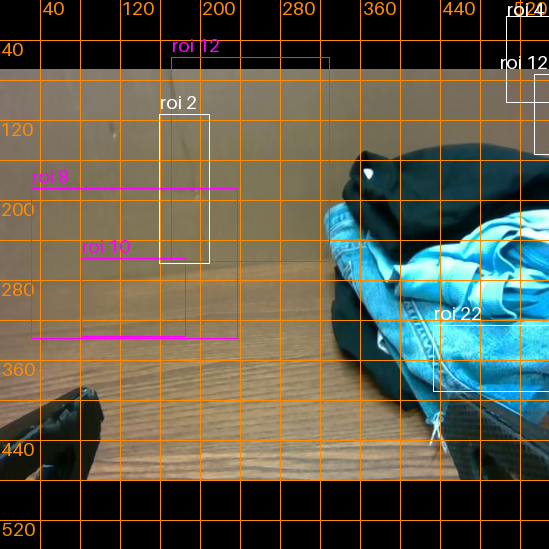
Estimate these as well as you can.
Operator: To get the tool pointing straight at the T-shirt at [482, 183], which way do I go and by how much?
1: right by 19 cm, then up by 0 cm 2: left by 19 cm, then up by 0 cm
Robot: 1
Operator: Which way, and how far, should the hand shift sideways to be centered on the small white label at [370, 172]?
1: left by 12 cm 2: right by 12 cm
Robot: 2
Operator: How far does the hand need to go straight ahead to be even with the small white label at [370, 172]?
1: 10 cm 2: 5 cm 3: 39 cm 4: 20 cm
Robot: 3
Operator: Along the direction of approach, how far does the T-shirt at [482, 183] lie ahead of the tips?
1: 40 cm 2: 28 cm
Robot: 2
